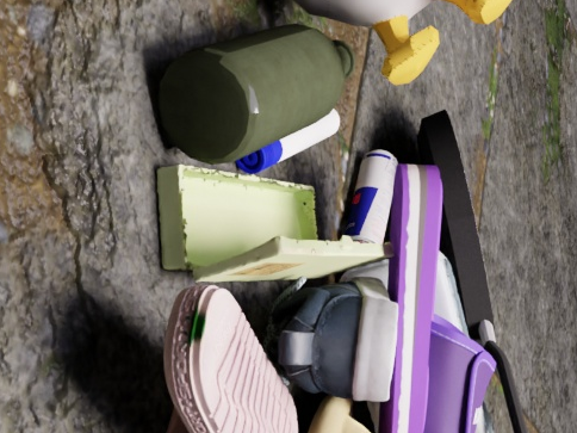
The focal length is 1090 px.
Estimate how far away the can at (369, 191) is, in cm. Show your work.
Edges: (380, 149), (361, 242)
Real size across the view ≈ 8.0 cm
Apparent size = sqrt((380 - 361)^2 + (242 - 149)^2) = 95 px
Distance from the camera = focal length * real size / apparent size = 1090 * 8.0 / 95 = 91.8 cm
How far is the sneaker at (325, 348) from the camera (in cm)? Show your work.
Edges: (268, 328), (397, 328)
Real size across the view ≈ 9.2 cm
Apparent size = 397 - 268 = 129 px
Distance from the camera = focal length * real size / apparent size = 1090 * 9.2 / 129 = 77.7 cm
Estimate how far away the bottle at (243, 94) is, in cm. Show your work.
Edges: (158, 120), (353, 66)
Real size across the view ≈ 13.8 cm
Apparent size = sqrt((353 - 158)^2 + (120 - 66)^2) = 202 px
Distance from the camera = focal length * real size / apparent size = 1090 * 13.8 / 202 = 74.5 cm
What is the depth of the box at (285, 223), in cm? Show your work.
Edges: (158, 235), (382, 235)
Real size across the view ≈ 15.2 cm
Apparent size = 382 - 158 = 224 px
Distance from the camera = focal length * real size / apparent size = 1090 * 15.2 / 224 = 74.0 cm
